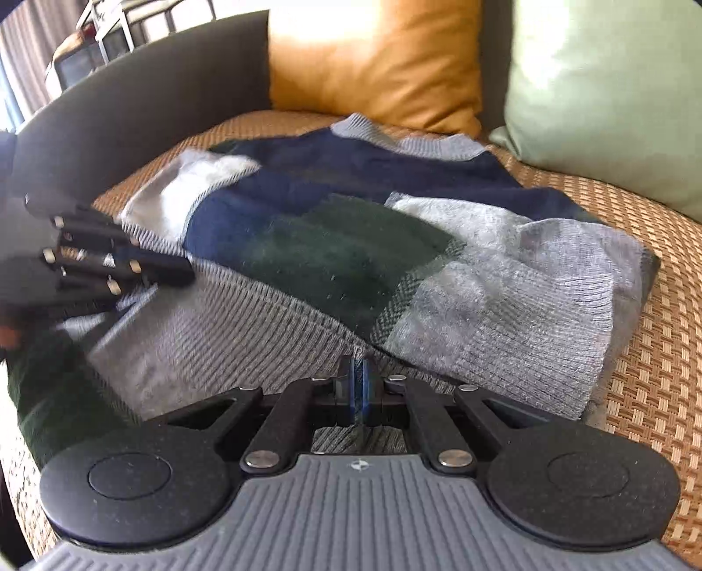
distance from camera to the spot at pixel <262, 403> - 85 millimetres.
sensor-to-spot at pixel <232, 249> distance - 196 millimetres.
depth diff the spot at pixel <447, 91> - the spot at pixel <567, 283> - 160 millimetres.
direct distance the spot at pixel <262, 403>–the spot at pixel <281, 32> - 546 millimetres.
